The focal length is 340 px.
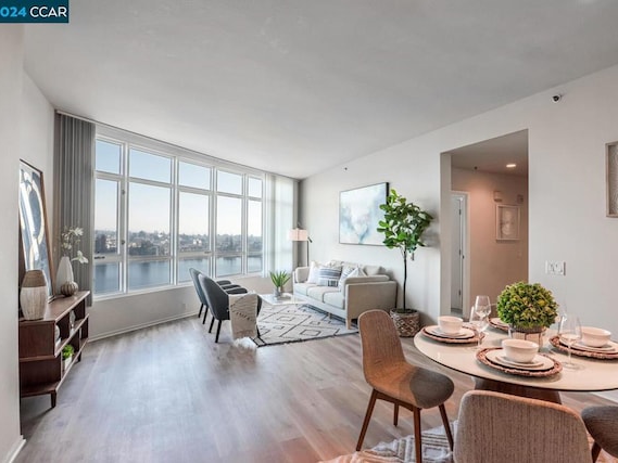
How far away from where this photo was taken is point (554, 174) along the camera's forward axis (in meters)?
3.11

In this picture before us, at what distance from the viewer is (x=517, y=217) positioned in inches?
235

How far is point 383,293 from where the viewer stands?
5021 millimetres

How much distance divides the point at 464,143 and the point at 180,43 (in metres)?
3.21

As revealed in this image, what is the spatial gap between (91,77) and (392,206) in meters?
3.76

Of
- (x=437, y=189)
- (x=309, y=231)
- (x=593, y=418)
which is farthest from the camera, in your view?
(x=309, y=231)

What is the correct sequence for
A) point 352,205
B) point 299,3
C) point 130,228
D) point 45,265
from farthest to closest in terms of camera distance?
point 352,205
point 130,228
point 45,265
point 299,3

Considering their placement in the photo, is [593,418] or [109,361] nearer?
[593,418]

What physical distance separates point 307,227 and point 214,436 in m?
5.91

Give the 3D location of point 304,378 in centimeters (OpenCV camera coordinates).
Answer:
(-4, 142, 325)

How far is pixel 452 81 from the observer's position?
10.1 ft

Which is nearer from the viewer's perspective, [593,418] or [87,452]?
[593,418]

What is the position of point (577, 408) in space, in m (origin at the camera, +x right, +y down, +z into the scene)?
(2.09, 1.38, 2.54)

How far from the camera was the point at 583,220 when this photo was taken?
288 cm

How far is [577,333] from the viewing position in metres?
1.57

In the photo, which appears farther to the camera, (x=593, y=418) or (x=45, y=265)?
(x=45, y=265)

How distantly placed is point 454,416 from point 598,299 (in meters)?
1.63

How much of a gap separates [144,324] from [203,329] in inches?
36.9

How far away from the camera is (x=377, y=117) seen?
4.08 meters

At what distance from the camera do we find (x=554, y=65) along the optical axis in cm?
273

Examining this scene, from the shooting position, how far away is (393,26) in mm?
2337

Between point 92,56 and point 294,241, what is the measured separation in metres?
5.57

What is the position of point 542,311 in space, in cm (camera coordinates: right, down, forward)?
(115, 40, 162)
